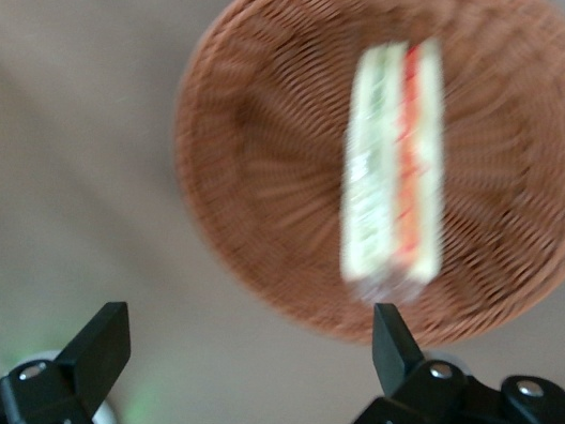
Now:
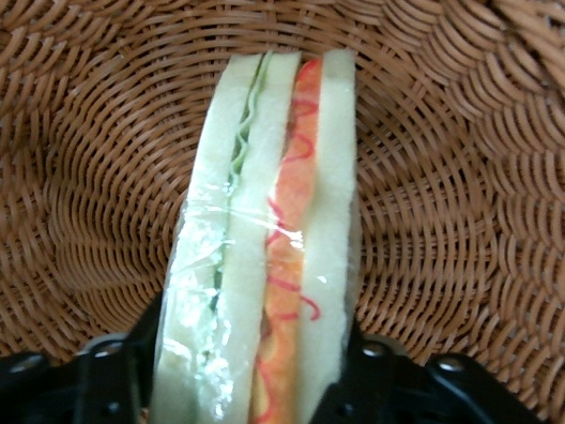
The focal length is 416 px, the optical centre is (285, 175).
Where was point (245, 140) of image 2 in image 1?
[380, 92]
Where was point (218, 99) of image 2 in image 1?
[361, 71]
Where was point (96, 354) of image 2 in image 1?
on the gripper
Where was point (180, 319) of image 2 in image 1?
[358, 176]
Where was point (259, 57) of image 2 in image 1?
[381, 47]
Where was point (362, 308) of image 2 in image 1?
[441, 198]
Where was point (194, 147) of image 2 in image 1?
[335, 101]
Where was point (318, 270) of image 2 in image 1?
[423, 151]
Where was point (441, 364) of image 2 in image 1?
on the gripper
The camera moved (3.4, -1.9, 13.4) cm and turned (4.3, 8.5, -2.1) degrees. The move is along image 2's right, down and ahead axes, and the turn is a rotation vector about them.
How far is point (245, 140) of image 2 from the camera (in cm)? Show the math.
In image 1: (380, 92)
Lens distortion: small
With the camera's turn undone = (380, 92) rotated by (-4.3, -8.5, 2.1) degrees = (318, 128)
Parallax in x = 318 - 245 = 73 px
Pixels from centre = 318 - 285 = 33 px
Depth = (focal length * move right - pixels from centre * move ahead) / parallax = (416 * 3.4 - 33 * 13.4) / 73 = (1414.4 - 442.2) / 73 = 972.2 / 73 = 13.3 cm
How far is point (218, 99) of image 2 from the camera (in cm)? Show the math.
In image 1: (361, 71)
Lens distortion: small
With the camera's turn undone = (361, 71) rotated by (-4.3, -8.5, 2.1) degrees = (301, 107)
Parallax in x = 301 - 218 = 83 px
Pixels from centre = 301 - 285 = 16 px
Depth = (focal length * move right - pixels from centre * move ahead) / parallax = (416 * 3.4 - 16 * 13.4) / 83 = (1414.4 - 214.4) / 83 = 1200 / 83 = 14.5 cm
